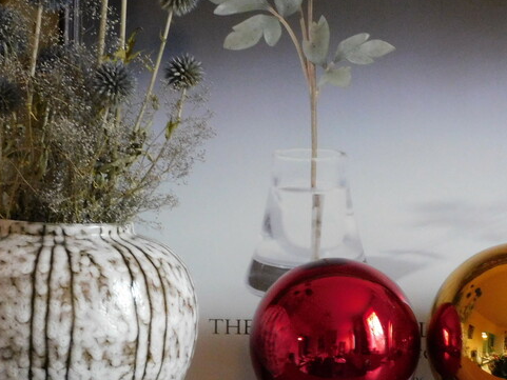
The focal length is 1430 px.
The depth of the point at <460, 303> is 4.2 feet.
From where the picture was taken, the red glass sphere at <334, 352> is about 4.1 feet away.
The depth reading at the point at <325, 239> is 4.6 feet.
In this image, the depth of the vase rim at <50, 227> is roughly 4.0 feet.
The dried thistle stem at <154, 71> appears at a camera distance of 4.2 feet.
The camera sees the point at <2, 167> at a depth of 4.1 feet.
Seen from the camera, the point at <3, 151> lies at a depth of 4.1 feet.
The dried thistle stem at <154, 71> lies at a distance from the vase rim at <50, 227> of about 0.6 feet.
